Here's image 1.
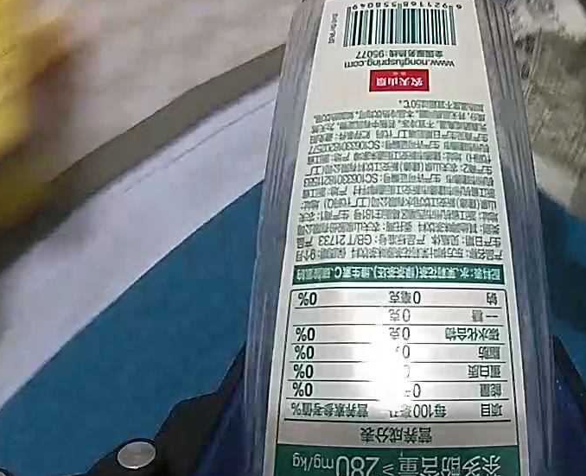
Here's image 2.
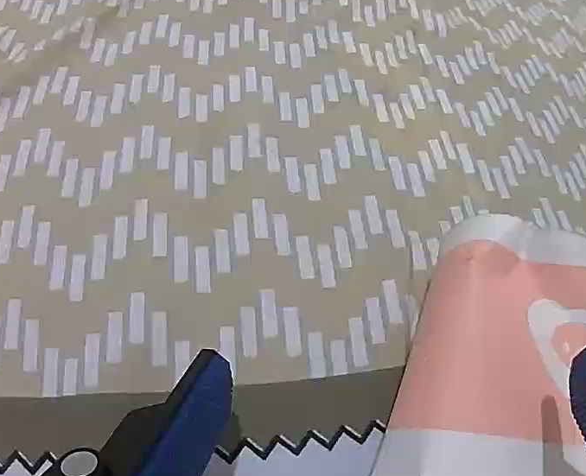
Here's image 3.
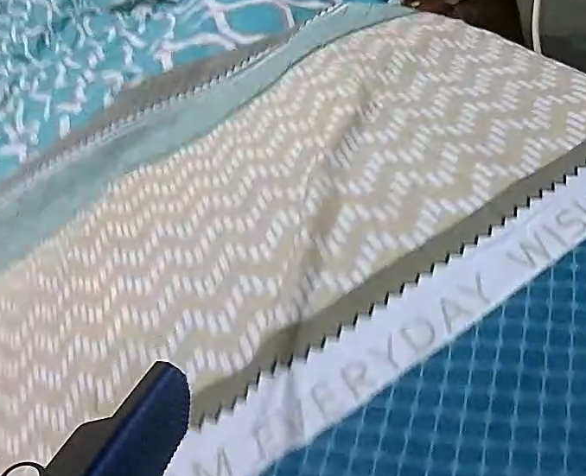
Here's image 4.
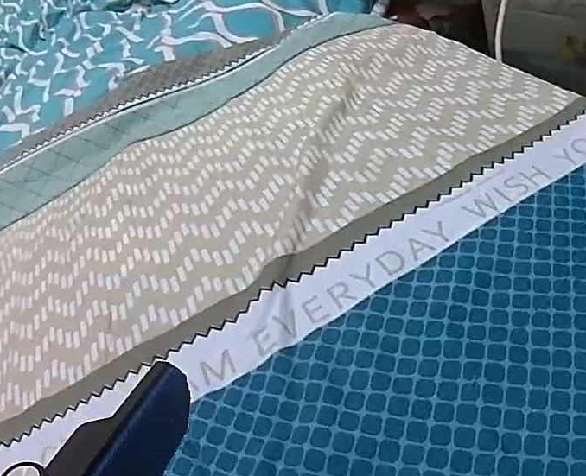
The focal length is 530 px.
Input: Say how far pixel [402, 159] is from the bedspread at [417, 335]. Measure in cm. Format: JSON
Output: {"value_cm": 16}
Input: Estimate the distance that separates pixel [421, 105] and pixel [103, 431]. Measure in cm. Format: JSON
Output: {"value_cm": 42}
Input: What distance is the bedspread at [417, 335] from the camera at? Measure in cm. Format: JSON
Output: {"value_cm": 28}
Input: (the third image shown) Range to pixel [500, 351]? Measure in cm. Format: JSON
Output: {"value_cm": 23}
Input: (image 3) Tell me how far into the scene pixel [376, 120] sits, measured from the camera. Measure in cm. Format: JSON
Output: {"value_cm": 40}
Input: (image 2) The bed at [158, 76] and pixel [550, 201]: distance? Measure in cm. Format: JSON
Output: {"value_cm": 18}
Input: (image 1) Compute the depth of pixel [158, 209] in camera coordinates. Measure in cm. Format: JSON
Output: {"value_cm": 22}
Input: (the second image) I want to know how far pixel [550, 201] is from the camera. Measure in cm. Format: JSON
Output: {"value_cm": 21}
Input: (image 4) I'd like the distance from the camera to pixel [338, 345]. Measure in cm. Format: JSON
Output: {"value_cm": 29}
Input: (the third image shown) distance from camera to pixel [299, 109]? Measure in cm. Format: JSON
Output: {"value_cm": 44}
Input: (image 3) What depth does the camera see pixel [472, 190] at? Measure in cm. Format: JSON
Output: {"value_cm": 30}
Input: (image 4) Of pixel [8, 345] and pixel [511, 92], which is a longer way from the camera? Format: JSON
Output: {"value": "pixel [511, 92]"}
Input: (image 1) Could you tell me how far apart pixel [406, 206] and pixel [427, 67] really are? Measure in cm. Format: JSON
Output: {"value_cm": 4}
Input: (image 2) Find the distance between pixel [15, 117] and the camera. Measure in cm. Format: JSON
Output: {"value_cm": 18}
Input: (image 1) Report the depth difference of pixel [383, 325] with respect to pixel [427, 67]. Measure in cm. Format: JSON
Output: {"value_cm": -2}
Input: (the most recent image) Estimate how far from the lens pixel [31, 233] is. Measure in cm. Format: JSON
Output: {"value_cm": 48}
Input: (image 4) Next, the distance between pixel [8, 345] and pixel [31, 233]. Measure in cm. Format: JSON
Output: {"value_cm": 14}
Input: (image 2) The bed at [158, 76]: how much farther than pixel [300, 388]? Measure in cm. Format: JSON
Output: {"value_cm": 5}
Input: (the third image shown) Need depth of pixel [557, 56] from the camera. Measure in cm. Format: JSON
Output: {"value_cm": 57}
